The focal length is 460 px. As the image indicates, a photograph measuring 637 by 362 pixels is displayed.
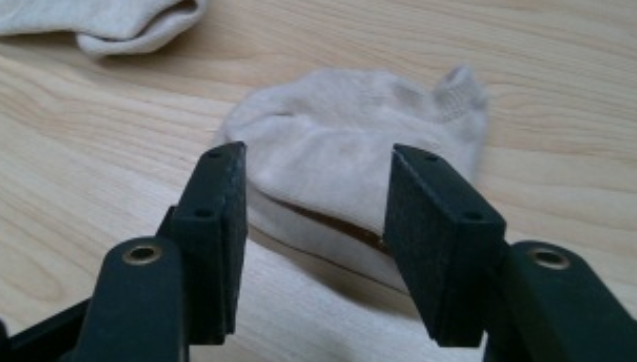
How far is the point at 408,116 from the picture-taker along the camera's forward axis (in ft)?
0.591

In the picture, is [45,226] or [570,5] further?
[570,5]

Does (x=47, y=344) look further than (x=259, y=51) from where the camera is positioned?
No

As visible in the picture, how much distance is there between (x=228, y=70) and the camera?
19.6 cm

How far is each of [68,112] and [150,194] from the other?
56 mm

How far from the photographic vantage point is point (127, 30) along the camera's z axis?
0.184 m

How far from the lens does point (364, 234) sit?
145 mm

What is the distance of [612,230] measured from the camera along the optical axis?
16.4cm

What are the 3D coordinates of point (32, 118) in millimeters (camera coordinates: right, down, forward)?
(-112, -24, 170)

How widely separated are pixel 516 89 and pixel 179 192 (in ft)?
0.490

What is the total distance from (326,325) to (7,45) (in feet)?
0.614

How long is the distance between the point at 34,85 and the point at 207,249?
0.515ft

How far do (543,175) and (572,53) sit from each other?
85 mm

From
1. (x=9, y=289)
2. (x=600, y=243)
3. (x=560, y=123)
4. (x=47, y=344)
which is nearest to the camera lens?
(x=47, y=344)

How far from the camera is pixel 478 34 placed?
0.229 meters

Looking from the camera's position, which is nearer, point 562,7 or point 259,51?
point 259,51

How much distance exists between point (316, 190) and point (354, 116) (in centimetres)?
4.2

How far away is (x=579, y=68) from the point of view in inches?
8.61

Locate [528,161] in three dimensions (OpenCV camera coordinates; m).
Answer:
(0.079, -0.008, 0.180)

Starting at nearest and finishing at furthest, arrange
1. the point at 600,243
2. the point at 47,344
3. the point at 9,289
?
the point at 47,344
the point at 9,289
the point at 600,243

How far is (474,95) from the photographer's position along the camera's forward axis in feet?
0.609

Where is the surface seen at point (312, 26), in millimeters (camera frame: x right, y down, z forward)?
(-3, -76, 221)

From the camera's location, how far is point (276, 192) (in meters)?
0.146
